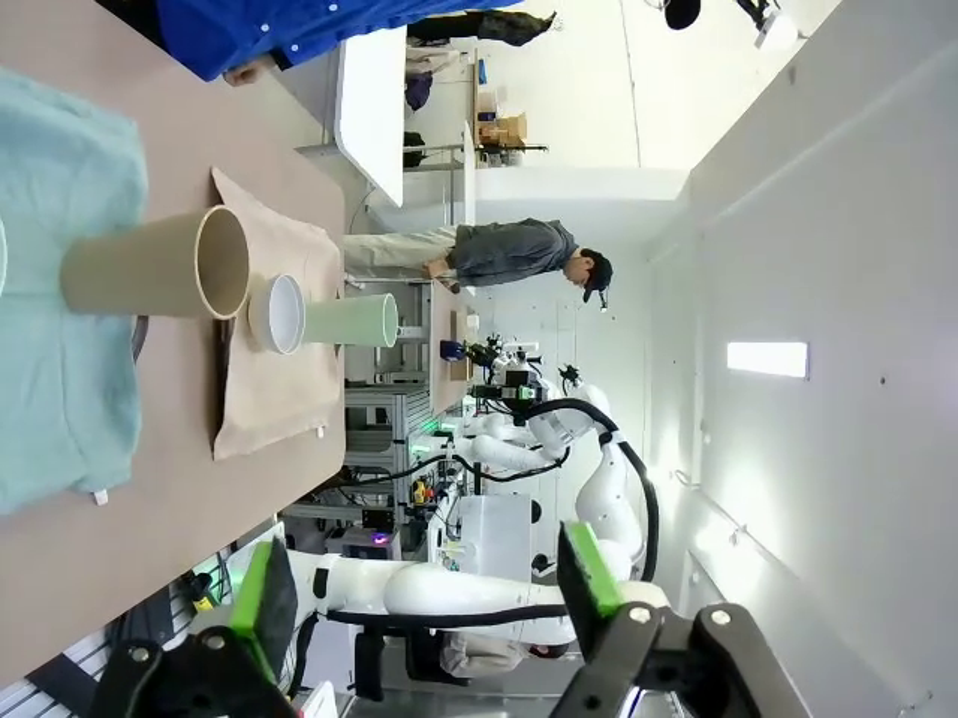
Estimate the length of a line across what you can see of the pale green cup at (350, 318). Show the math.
Physical span: about 7.5 cm
Endpoints: (350, 298), (350, 344)
Apparent span = 344 - 298 = 46 px
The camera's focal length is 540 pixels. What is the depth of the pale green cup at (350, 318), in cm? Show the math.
Distance = focal length * physical span / apparent span = 540 * 7.5 / 46 = 88.0 cm
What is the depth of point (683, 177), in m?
4.10
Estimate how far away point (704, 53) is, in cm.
466.3
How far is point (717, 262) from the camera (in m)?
3.59
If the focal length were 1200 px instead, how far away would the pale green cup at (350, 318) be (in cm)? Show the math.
Distance = focal length * physical span / apparent span = 1200 * 7.5 / 46 = 195.7 cm
